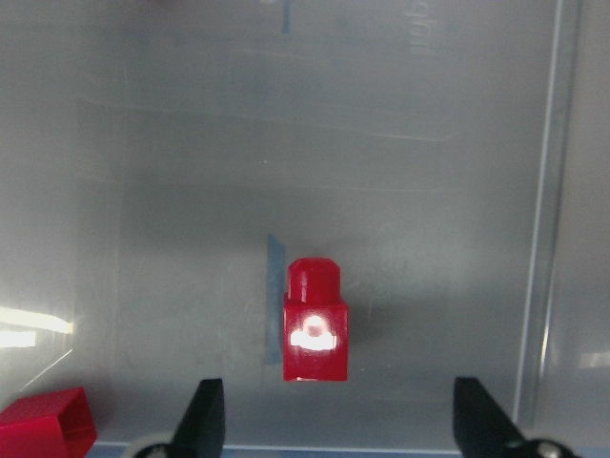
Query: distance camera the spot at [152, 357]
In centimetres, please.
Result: 24.3 cm
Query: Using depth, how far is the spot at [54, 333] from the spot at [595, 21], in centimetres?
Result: 33.9 cm
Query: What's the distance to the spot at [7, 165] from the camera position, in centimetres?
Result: 22.9 cm
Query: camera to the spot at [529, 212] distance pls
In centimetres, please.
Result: 24.8 cm
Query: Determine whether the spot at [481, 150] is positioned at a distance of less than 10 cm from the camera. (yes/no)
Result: No
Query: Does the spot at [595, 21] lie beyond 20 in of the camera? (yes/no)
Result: No
